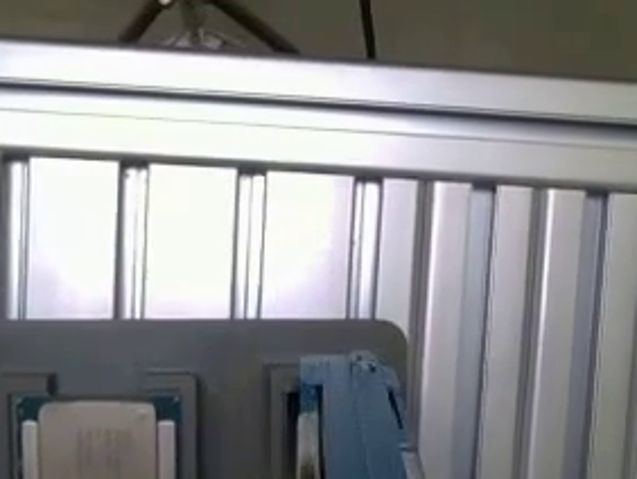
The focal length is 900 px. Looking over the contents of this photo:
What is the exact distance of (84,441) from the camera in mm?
277

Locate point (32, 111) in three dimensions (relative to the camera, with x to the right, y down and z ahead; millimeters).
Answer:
(-94, -42, 301)

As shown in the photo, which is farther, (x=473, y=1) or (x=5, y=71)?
(x=473, y=1)

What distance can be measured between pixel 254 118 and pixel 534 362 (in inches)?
5.02

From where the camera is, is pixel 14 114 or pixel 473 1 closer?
pixel 14 114

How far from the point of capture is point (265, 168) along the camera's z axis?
30.7 cm

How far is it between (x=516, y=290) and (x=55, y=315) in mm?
157

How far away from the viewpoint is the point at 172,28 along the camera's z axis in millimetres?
807

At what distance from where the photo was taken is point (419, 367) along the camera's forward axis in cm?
30.7

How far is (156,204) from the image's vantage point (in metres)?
0.302

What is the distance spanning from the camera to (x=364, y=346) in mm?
301

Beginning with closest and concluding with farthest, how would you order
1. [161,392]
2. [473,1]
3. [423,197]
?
[161,392] → [423,197] → [473,1]

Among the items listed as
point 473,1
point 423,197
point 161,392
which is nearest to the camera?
point 161,392

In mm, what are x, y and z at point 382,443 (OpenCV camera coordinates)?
(14, 46, 196)

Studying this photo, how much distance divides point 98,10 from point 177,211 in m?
0.815

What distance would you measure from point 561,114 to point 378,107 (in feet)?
0.206

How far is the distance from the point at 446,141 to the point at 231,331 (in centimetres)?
9.7

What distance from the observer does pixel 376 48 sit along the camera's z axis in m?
1.013

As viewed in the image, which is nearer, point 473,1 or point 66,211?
point 66,211

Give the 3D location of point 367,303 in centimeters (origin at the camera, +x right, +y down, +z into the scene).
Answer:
(1.7, 2.2, 30.7)

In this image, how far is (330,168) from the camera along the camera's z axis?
12.12 inches

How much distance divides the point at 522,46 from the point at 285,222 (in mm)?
785

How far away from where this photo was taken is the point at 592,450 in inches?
12.22
